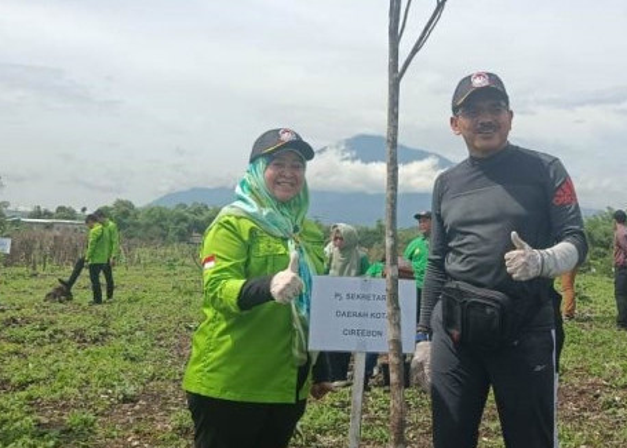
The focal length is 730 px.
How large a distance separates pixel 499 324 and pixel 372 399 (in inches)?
187

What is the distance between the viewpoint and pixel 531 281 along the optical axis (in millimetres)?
2769

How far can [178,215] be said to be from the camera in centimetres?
5365

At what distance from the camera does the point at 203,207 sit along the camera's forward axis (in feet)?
199

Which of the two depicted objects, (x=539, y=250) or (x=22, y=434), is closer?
(x=539, y=250)

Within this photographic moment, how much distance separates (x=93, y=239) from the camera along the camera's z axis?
47.5 feet

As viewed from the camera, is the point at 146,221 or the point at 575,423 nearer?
the point at 575,423

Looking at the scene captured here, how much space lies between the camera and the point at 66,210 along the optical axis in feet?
223

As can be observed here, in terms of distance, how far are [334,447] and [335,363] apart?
1697 millimetres

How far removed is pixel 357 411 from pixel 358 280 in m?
0.47

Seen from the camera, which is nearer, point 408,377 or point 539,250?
point 539,250

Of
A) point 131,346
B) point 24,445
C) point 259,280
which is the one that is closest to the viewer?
point 259,280

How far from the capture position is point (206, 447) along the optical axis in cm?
289

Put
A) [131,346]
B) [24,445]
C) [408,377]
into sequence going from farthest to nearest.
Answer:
[131,346] > [408,377] > [24,445]

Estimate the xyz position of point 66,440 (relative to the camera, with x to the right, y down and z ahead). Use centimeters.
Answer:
(-197, 174, 590)

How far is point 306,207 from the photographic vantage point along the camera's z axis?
125 inches

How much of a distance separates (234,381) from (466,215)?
1.14 metres

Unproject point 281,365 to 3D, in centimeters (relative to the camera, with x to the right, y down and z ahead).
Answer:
(-13, 57, 290)

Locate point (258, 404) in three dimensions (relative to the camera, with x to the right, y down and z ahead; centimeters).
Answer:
(-22, 72, 289)

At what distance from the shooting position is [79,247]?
29.8 metres

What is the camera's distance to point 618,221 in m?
12.0

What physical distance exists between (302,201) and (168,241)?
4417 centimetres

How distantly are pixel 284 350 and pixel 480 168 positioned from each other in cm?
109
